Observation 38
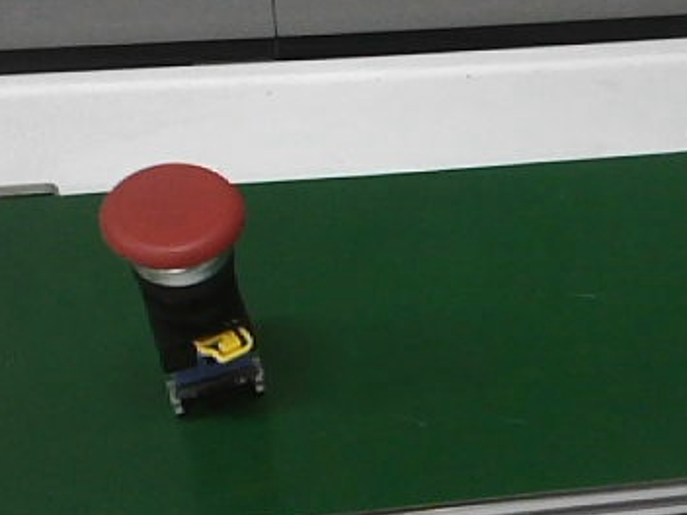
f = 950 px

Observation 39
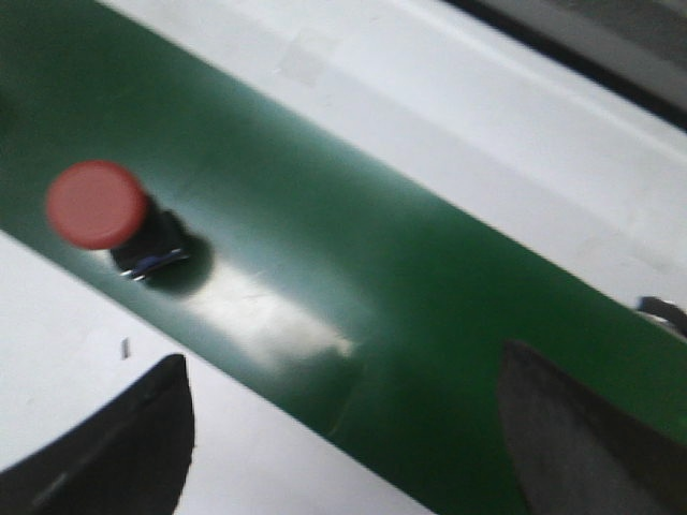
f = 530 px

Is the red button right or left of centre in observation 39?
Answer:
Left.
